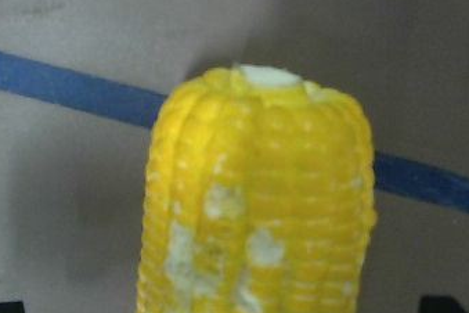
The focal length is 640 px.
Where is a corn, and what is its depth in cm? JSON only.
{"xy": [260, 216], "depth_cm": 12.8}
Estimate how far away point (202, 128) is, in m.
0.131
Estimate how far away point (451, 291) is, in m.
0.177
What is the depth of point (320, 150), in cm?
12.8
